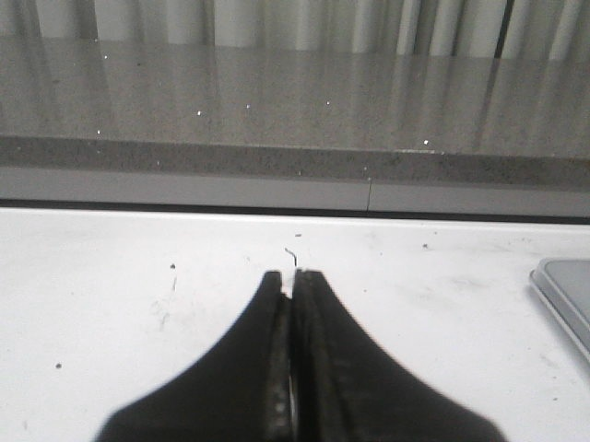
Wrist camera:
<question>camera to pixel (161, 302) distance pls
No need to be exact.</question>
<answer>About 41 centimetres</answer>
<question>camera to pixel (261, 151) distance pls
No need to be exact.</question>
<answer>About 52 centimetres</answer>
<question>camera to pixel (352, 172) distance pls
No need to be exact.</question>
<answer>About 53 centimetres</answer>
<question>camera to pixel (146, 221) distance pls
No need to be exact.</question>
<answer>About 54 centimetres</answer>
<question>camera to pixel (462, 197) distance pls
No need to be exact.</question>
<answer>About 56 centimetres</answer>
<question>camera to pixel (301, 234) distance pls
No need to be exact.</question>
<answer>About 53 centimetres</answer>
